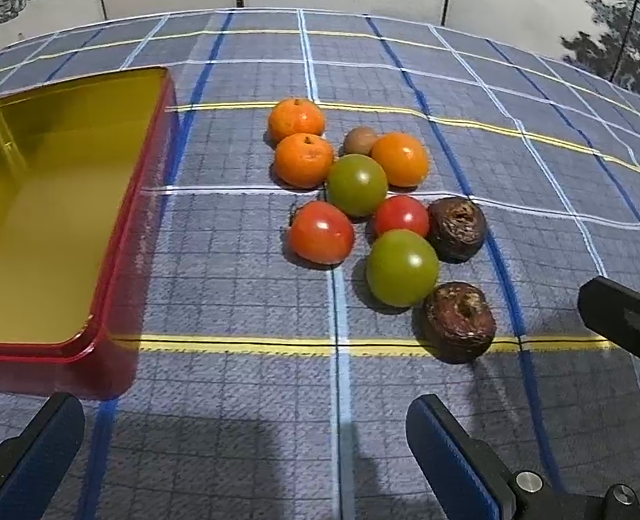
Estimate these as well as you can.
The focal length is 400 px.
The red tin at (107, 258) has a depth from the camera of 5.5 inches.
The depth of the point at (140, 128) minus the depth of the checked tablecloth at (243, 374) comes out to 4.5 inches.
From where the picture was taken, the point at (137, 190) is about 6.9 inches away.
